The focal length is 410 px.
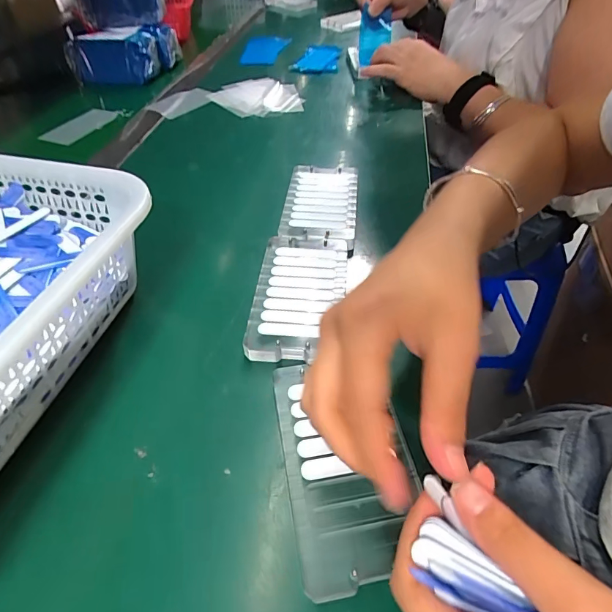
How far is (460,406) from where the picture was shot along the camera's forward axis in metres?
0.169

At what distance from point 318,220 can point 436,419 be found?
0.241m

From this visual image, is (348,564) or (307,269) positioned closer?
(348,564)

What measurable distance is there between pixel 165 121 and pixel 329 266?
0.361 metres

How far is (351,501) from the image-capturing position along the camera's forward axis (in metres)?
0.208

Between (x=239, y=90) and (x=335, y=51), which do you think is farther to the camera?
(x=335, y=51)

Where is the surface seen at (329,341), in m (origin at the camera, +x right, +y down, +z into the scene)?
(0.011, 0.016, 0.188)

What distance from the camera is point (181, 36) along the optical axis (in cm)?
81.1

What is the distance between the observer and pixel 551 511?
1.084 ft

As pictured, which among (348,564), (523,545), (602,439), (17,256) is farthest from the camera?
(602,439)

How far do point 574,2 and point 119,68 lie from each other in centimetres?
61.4

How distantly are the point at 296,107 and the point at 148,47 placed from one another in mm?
265

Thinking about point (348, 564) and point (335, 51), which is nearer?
point (348, 564)

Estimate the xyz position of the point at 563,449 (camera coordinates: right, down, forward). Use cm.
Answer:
(23.6, 13.2, 37.6)

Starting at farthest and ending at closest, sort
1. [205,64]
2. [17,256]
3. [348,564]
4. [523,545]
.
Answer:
[205,64], [17,256], [348,564], [523,545]

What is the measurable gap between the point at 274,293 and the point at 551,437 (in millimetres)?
310

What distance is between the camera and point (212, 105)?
22.81 inches

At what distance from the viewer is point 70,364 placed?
0.259 metres

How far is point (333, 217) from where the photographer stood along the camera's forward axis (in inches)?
14.63

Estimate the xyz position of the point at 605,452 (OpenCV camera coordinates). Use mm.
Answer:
(267, 131, 365)

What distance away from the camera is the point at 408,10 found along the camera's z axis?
2.237 ft

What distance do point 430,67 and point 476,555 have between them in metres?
0.598

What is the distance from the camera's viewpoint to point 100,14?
2.093 feet
